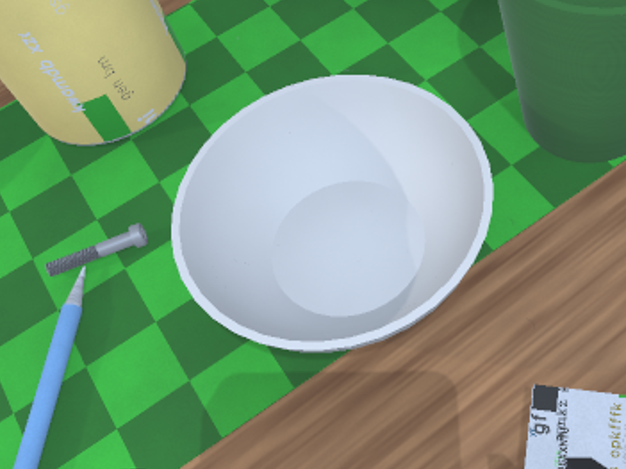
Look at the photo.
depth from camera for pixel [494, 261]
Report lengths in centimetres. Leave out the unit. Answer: 29.5
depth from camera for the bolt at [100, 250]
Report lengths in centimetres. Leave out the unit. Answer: 33.0
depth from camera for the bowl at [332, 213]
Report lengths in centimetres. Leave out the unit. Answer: 31.7
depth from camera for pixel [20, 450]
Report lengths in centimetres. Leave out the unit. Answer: 29.2
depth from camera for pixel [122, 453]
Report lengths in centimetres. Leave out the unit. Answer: 29.0
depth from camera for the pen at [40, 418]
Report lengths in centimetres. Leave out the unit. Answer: 29.7
